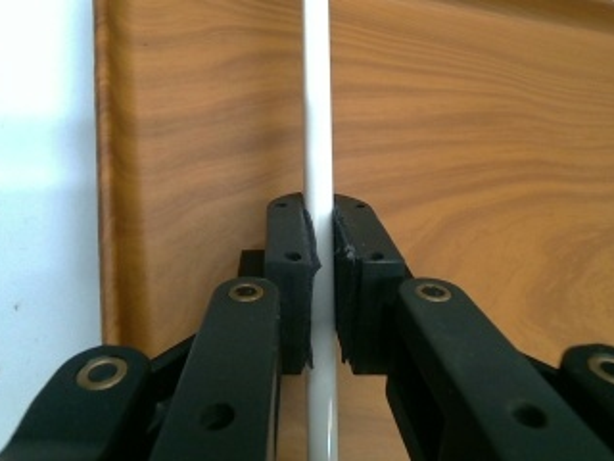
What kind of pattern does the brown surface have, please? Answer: A wavy wood-grain pattern
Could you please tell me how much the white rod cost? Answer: I'm sorry, but the photo can't tell me what the white rod cost.
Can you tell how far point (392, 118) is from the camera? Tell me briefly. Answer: Along the camera's viewing axis, point (392, 118) is 14.1 cm out.
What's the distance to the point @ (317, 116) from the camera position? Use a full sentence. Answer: The point @ (317, 116) has a depth from the camera of 9.9 cm.
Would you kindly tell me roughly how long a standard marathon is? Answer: A standard marathon is about 42.2 kilometres long.
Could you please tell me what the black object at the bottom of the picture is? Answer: It is a black two-jawed gripper.
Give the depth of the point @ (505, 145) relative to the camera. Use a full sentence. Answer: The camera sees the point @ (505, 145) at a depth of 15.6 cm.
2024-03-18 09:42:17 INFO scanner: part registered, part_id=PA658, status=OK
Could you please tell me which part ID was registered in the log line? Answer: PA658
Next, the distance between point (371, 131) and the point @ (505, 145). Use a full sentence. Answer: The actual distance between point (371, 131) and the point @ (505, 145) is close to 5.6 cm.
